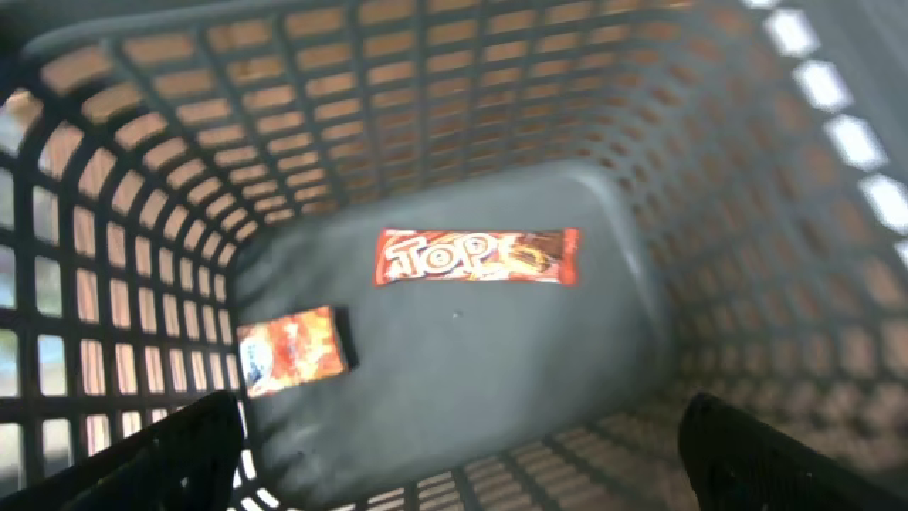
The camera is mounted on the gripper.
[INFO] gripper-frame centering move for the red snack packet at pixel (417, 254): Left by 33 mm, then down by 98 mm
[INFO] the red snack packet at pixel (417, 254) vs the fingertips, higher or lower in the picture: Higher
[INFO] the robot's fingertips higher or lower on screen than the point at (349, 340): Lower
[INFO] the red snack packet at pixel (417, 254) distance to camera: 389 mm
